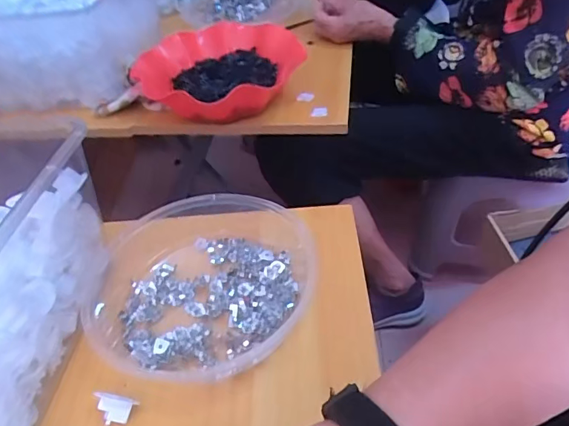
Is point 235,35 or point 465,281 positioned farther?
point 465,281

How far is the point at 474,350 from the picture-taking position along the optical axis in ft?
0.767

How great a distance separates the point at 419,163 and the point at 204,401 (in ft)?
1.796

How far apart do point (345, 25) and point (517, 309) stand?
60.8 cm

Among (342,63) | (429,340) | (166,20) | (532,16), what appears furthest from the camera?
(166,20)

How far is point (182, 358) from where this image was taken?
0.362 m

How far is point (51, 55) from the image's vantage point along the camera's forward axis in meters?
0.626

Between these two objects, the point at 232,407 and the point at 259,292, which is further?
the point at 259,292

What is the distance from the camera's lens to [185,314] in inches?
15.70

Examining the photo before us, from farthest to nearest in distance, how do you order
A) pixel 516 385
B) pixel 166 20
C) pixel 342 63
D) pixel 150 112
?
1. pixel 166 20
2. pixel 342 63
3. pixel 150 112
4. pixel 516 385

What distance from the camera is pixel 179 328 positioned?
0.385 meters

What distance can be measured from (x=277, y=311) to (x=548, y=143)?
547 mm

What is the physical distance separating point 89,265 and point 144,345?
0.090 m

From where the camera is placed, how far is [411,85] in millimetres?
740

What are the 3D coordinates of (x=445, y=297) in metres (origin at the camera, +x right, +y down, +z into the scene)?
(0.359, 0.188, 1.035)

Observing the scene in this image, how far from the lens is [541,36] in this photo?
576mm

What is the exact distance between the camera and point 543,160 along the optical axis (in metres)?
0.741

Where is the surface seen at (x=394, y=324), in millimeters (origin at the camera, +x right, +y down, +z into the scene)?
(220, 222, 928)

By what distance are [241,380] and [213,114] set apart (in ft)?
1.141

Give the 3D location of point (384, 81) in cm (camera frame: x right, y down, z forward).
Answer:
(16.4, -21.5, 75.8)

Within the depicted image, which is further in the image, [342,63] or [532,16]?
[342,63]

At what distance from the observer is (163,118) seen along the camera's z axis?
63.4 cm

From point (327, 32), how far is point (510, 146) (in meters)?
0.347
